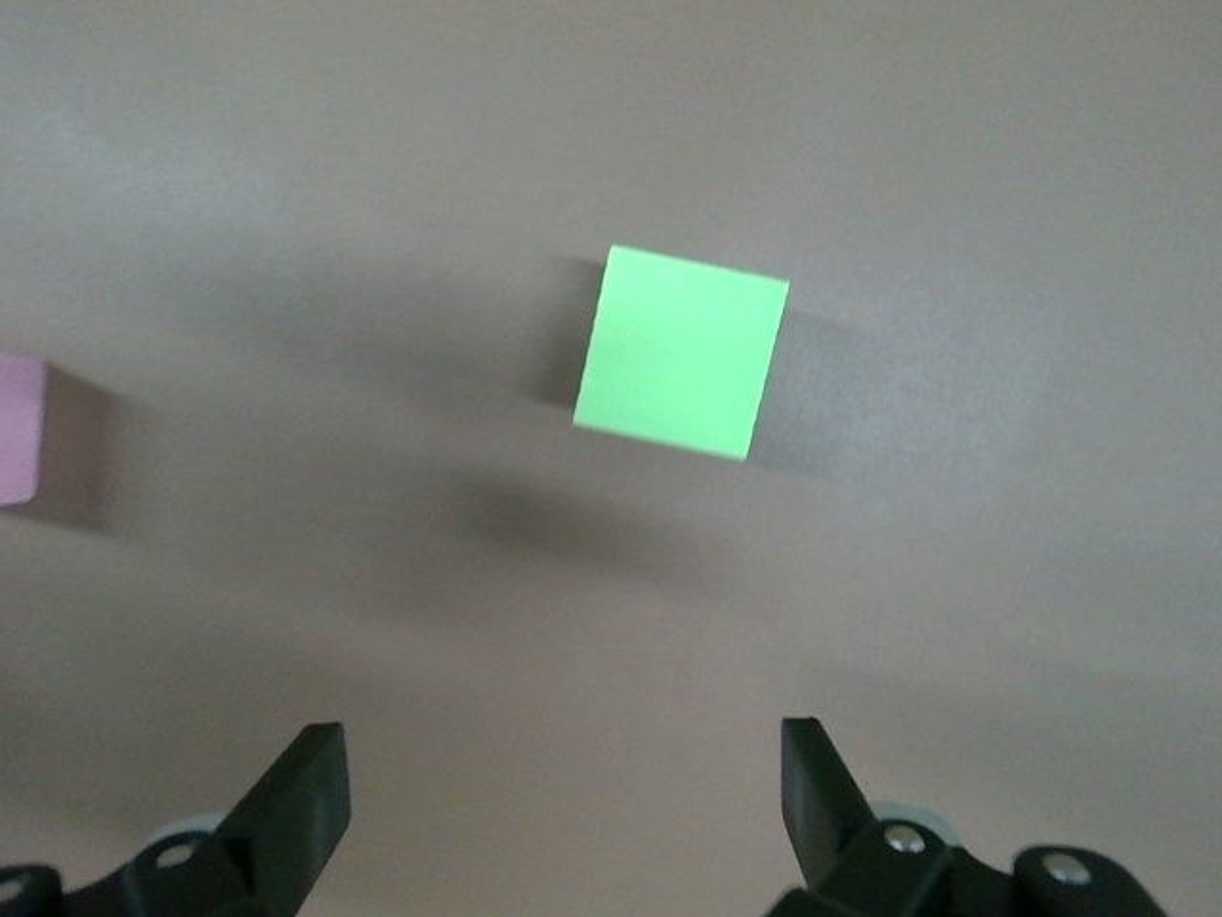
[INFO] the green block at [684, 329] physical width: 5.9 centimetres
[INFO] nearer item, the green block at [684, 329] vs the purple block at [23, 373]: The green block
